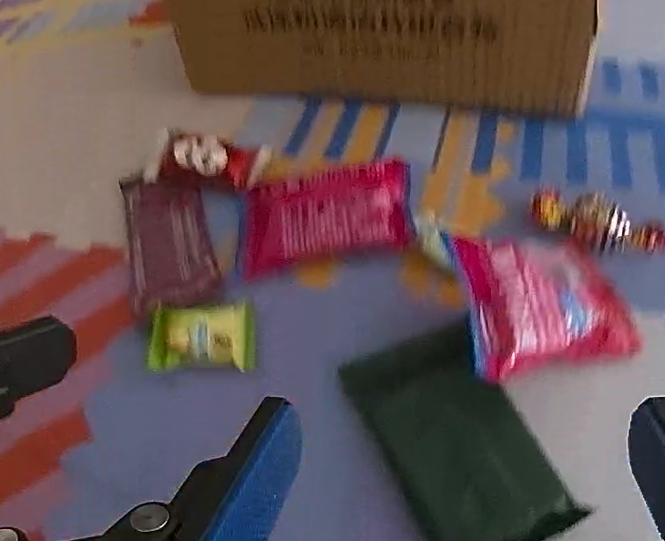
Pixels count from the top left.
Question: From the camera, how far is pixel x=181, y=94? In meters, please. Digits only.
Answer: 0.349

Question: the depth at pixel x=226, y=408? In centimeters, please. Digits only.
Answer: 21.4

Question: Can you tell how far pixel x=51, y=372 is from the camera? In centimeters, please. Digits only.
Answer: 12.8

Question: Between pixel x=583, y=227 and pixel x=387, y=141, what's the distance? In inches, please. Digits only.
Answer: 4.5

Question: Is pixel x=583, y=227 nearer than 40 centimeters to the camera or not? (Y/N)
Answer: Y.

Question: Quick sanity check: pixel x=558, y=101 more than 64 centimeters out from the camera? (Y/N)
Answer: N.

